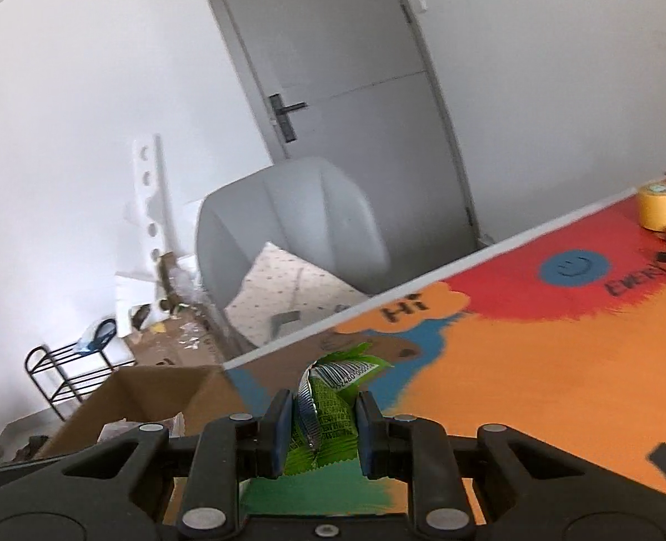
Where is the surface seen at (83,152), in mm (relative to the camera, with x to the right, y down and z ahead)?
(-1166, -576, 1649)

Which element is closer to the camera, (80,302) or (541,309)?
(541,309)

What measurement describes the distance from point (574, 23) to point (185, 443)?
48.30 inches

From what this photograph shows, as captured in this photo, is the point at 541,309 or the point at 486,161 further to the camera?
the point at 486,161

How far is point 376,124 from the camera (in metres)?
1.85

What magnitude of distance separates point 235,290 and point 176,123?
1.08m

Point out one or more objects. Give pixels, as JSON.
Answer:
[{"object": "crumpled green wrapper", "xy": [328, 405]}]

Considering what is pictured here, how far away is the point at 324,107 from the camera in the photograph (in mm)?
1788

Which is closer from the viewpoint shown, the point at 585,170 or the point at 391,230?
the point at 585,170

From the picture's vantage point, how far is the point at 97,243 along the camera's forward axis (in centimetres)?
179.0

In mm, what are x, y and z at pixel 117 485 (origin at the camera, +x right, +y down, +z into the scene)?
(-38, 37, 58)

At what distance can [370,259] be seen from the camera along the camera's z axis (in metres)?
1.04

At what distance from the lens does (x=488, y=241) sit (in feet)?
6.52

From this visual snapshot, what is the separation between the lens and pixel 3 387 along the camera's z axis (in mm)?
1932

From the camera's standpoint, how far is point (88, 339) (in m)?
1.63

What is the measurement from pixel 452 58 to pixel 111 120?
153.4cm

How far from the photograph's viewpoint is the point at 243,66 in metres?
1.67

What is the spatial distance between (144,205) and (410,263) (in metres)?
1.32
